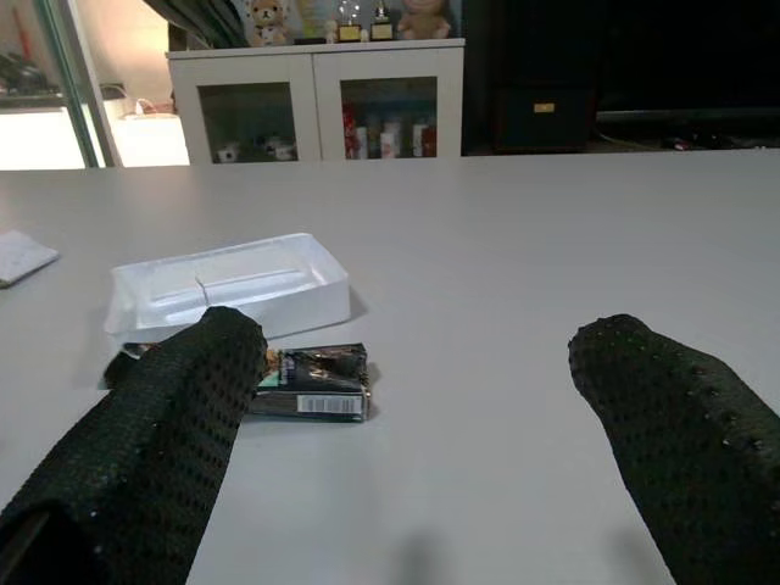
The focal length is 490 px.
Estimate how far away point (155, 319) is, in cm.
29.4
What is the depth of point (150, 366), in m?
0.07
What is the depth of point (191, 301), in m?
0.31
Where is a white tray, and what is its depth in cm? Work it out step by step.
Position in the image: (226, 293)
Edges: (107, 319), (346, 274)
Apparent size = √((346 - 107)² + (319 - 274)²) = 243 px
Real size ≈ 14.5 cm
Distance = focal length × real size / apparent size = 490 × 14.5 / 243 = 29.2 cm
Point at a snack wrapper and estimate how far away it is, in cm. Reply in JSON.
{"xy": [310, 380], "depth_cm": 23.9}
